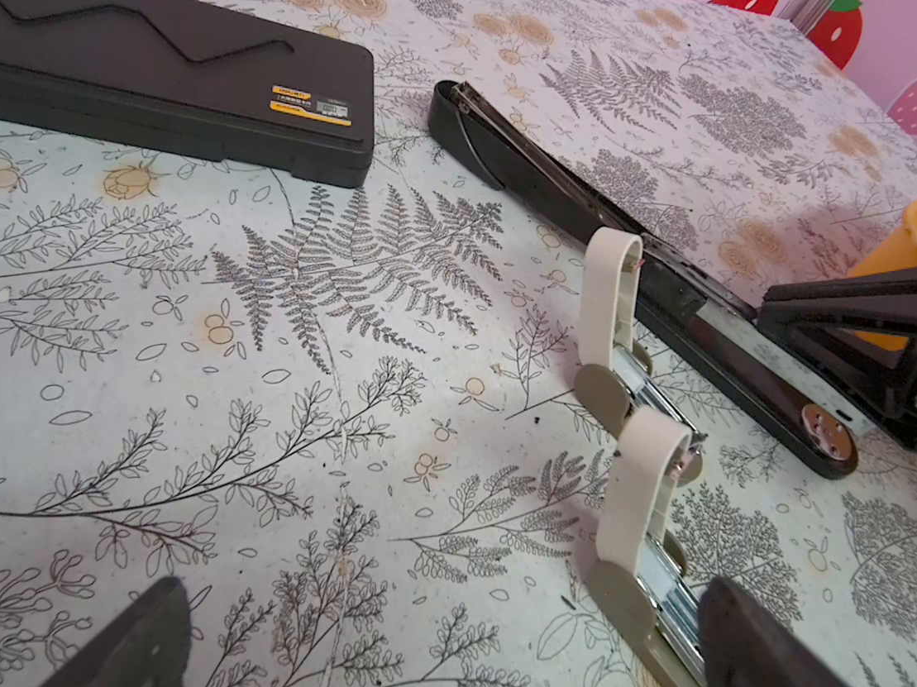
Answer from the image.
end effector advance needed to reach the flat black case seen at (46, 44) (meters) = 0.20
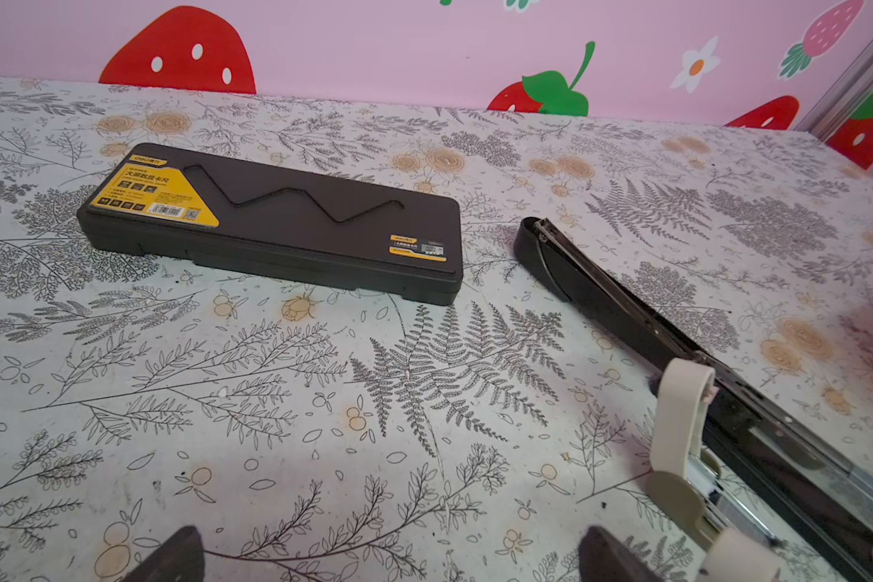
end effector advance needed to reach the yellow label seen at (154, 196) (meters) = 0.21
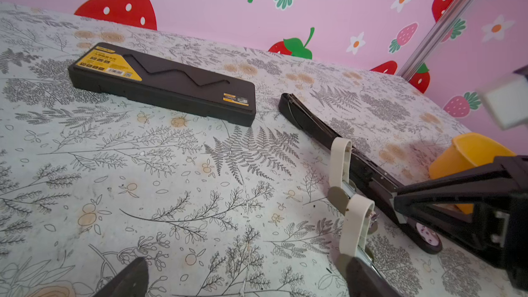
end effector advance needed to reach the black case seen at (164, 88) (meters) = 0.23
